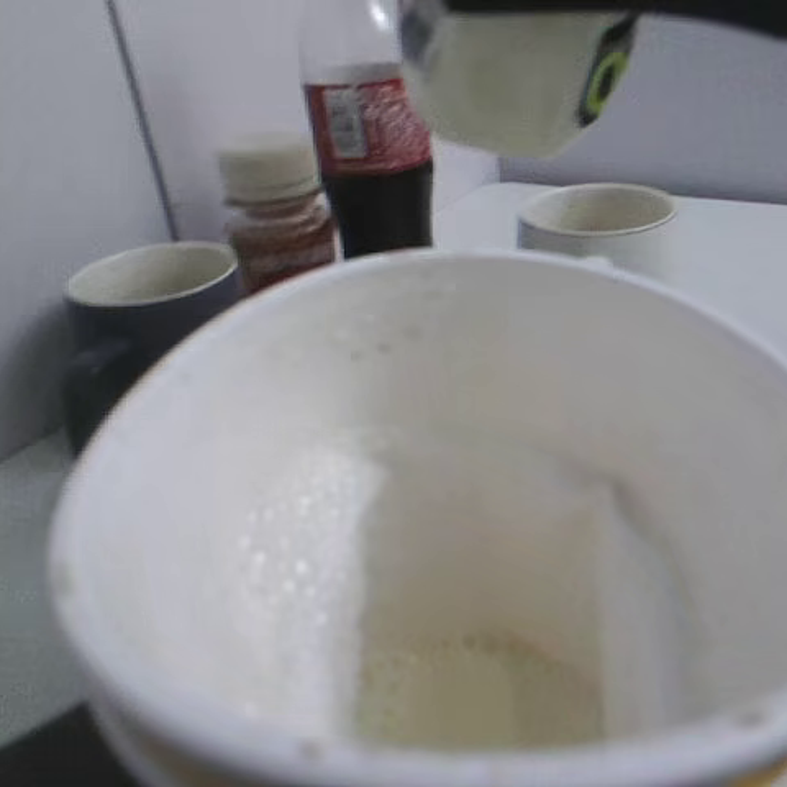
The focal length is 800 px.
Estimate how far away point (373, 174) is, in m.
0.41
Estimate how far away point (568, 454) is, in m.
0.11
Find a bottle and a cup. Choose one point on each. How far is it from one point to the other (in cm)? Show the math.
Bottle: at (282, 228), depth ≈ 26.7 cm
Cup: at (607, 212), depth ≈ 46.0 cm
Gap across the image ≈ 15.0 cm
Depth gap = 46.0 - 26.7 = 19.3 cm
Total distance = √(gap across the image² + depth gap²) = √(15.0² + 19.3²) = 24.4 cm
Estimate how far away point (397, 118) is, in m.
0.40
